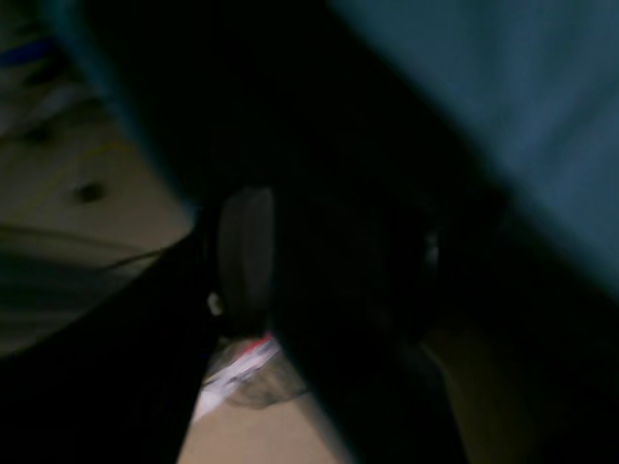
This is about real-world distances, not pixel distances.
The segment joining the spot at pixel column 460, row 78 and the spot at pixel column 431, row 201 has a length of 106 mm.
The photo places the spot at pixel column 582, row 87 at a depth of 253 mm.
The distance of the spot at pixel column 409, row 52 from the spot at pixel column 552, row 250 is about 192 mm.
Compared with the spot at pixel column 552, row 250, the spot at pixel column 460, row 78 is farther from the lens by 42 mm.
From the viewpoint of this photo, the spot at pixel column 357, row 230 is 265 mm away.
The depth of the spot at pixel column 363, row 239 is 263 mm.
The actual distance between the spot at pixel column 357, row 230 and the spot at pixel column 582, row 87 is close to 199 mm.
